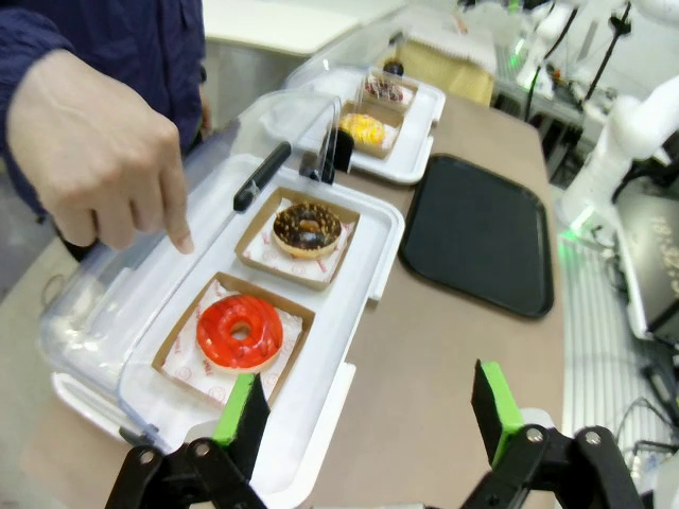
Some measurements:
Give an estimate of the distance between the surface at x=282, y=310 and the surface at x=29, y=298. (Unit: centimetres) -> 138.1 cm
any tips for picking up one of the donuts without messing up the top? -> lift it by its box
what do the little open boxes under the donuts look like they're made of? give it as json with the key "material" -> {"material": "cardboard"}
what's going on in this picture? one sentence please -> a person's hand points down near donuts in small boxes on white trays with clear lids, with a gripper in the foreground and white robot arms off to the right.
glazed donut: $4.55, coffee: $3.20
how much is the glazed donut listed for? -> the glazed donut is listed at $4.55.
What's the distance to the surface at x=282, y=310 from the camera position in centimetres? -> 43.8 cm
